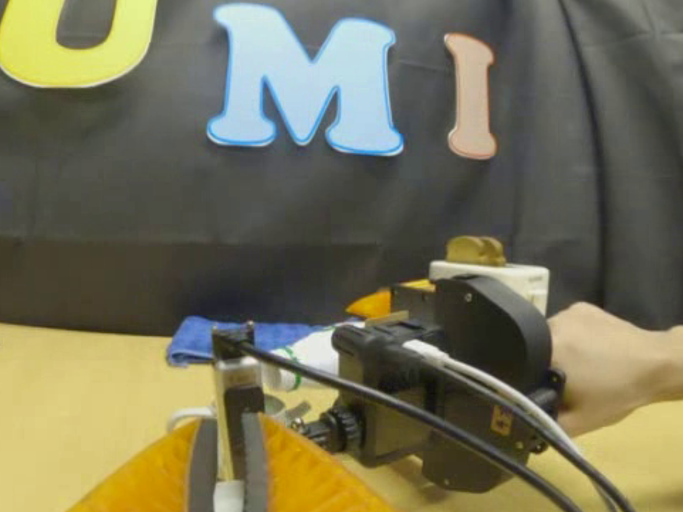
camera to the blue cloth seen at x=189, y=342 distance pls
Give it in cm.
Looks like 64.1 cm.

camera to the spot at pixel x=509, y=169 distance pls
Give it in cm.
Looks like 95.7 cm.

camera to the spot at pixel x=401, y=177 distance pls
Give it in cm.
Looks like 86.1 cm.

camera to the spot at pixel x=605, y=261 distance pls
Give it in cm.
Looks like 99.1 cm.

